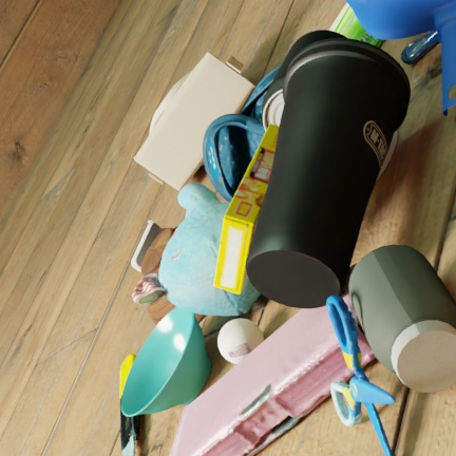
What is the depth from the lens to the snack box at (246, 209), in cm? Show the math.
Edge pixels: (267, 126), (229, 292)
Physical size parallel to the image plane ≈ 14.4 cm
Size in the image = √((267 - 229)² + (292 - 126)²) = 170 px
Focal length ≈ 970 px
Depth = focal length · physical size / size in the image = 970 · 14.4 / 170 = 82.2 cm
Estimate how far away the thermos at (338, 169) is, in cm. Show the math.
Edge pixels: (354, 40), (304, 307)
Physical size parallel to the image plane ≈ 21.3 cm
Size in the image = √((354 - 304)² + (307 - 40)²) = 272 px
Depth = focal length · physical size / size in the image = 970 · 21.3 / 272 = 76.0 cm
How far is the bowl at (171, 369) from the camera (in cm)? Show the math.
Edge pixels: (200, 327), (123, 415)
Physical size parallel to the image plane ≈ 11.3 cm
Size in the image = √((200 - 123)² + (415 - 327)²) = 117 px
Depth = focal length · physical size / size in the image = 970 · 11.3 / 117 = 93.7 cm
